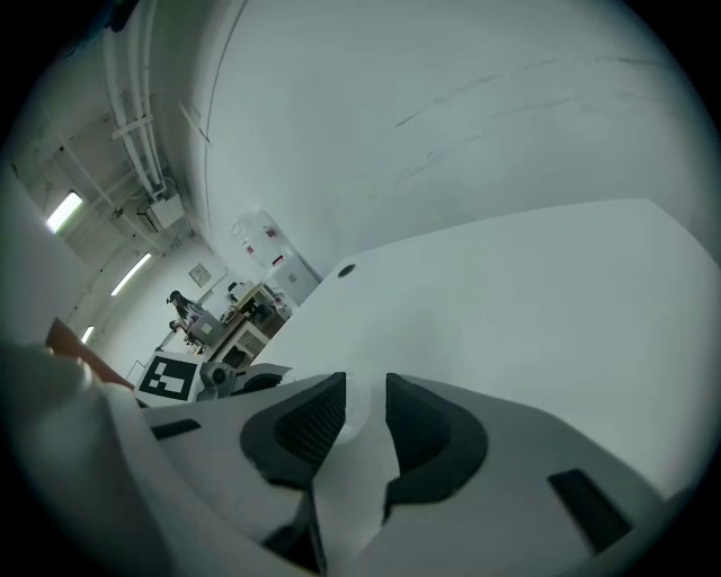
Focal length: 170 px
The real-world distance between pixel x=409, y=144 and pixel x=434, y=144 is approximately 8.0 cm.
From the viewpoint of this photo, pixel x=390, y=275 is 37.8 cm away.
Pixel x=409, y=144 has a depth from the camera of 43.9 cm.
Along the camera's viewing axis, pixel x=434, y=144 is 40.4 cm out.
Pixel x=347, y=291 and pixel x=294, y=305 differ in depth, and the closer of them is pixel x=347, y=291.
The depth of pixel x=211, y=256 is 398.3 cm.
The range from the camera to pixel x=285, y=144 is 63.8 cm.
